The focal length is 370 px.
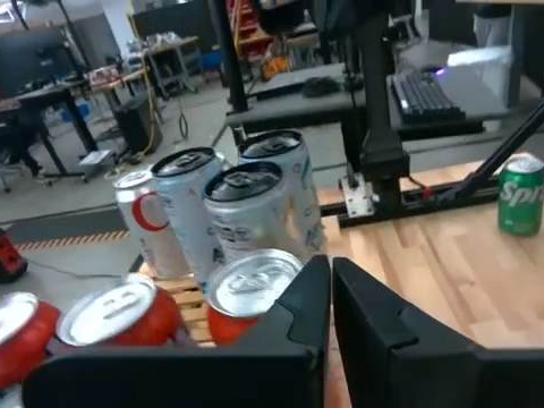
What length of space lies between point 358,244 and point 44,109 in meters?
3.938

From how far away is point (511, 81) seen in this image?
2.733 metres

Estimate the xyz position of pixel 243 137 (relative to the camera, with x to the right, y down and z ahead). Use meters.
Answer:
(-0.088, -0.209, 1.170)

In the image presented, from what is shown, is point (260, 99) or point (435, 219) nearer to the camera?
point (435, 219)

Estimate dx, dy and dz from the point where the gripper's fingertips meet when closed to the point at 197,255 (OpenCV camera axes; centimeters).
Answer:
(-7.9, 2.3, 20.3)

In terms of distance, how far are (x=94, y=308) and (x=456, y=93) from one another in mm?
1140

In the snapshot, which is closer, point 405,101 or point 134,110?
point 405,101

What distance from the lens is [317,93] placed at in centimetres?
111.1

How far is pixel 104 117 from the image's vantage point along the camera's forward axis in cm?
443.1

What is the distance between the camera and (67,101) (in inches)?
146.60

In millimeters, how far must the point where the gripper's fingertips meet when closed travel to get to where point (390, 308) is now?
39

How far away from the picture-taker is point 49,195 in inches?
144.30

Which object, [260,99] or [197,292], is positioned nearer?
[197,292]

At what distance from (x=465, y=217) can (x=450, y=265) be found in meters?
0.145

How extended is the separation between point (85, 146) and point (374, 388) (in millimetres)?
4486

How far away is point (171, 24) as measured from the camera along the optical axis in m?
5.012

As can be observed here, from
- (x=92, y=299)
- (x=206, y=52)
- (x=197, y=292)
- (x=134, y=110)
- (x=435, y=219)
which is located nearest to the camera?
(x=92, y=299)

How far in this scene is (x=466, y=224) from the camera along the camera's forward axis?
647mm

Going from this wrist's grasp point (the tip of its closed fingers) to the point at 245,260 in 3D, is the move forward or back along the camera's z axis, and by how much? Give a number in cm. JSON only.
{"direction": "forward", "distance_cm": 11.2}

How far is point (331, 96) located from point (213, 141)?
2.797 m

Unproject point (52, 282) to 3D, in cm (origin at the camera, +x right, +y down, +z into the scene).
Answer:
(-133.3, 48.2, 231.5)

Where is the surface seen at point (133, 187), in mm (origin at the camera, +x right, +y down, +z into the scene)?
(-139, -16, 379)

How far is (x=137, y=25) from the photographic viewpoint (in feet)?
16.219

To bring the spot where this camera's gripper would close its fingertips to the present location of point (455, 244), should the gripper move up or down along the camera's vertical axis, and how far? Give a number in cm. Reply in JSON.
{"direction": "down", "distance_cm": 4.9}

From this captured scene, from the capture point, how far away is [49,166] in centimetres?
413.8

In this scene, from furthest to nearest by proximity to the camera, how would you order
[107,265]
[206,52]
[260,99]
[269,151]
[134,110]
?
1. [206,52]
2. [134,110]
3. [107,265]
4. [260,99]
5. [269,151]

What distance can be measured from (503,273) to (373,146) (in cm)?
29.5
